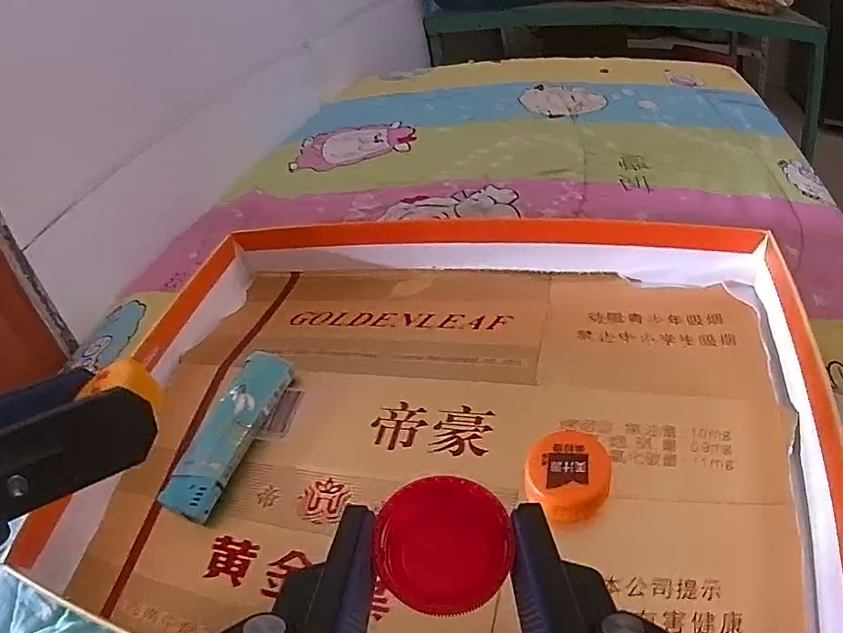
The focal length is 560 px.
<question>Imagine arms parked at each side of the frame. Which arm, left or right, would need to stretch more to reach the small orange cap at (566, 469)?</question>
<answer>left</answer>
<question>If both were identical tools, which would look larger to this wrist camera, the red cap at (443, 535) or the small orange cap at (566, 469)?</question>
<answer>the red cap</answer>
